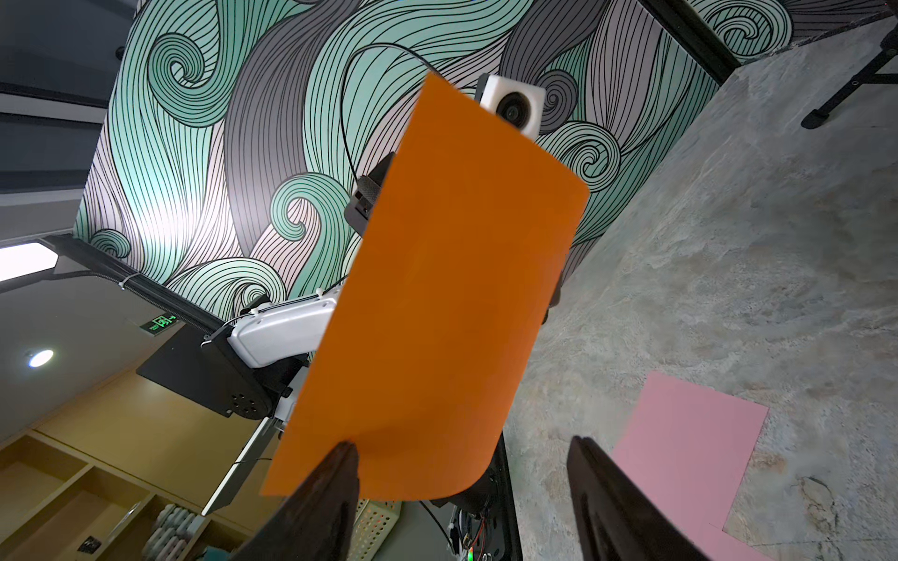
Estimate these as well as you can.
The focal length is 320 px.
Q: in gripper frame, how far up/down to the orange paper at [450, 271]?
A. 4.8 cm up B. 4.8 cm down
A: A
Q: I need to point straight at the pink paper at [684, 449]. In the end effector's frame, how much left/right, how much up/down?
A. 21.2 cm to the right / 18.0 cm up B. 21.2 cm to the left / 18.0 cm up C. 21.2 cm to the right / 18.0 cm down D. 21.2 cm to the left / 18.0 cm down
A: C
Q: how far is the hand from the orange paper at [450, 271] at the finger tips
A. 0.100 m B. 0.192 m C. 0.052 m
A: C
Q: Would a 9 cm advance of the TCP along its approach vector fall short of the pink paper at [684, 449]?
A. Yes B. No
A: A
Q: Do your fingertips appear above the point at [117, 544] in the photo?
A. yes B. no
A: A
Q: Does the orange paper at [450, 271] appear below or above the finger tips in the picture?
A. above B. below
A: A
